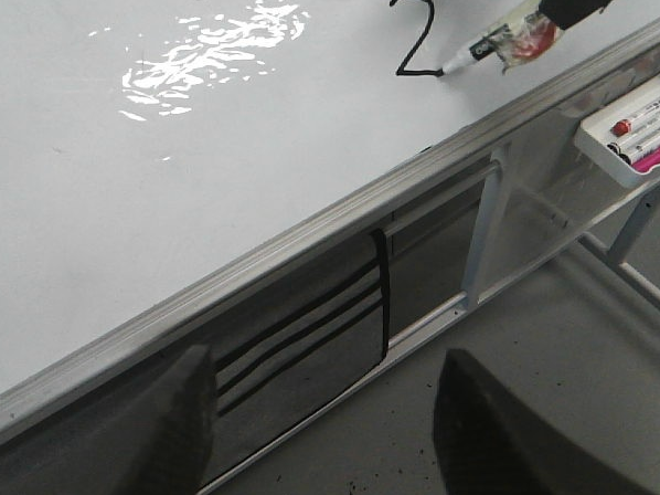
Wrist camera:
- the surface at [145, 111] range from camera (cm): 29.8
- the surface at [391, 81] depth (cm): 35.3
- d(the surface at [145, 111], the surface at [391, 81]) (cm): 15.5
